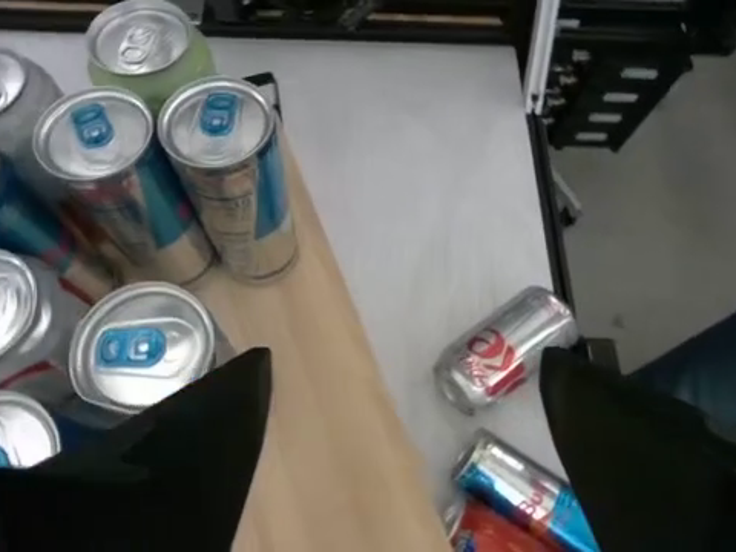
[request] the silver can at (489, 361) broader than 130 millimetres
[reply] nope
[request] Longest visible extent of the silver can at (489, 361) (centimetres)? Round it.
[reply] 13 centimetres
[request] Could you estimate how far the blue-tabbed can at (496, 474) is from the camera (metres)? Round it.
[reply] 0.38 metres
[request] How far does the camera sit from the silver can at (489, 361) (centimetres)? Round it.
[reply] 41 centimetres
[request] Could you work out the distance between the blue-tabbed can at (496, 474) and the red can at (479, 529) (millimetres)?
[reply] 43 millimetres
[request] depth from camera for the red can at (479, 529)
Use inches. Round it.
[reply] 14 inches
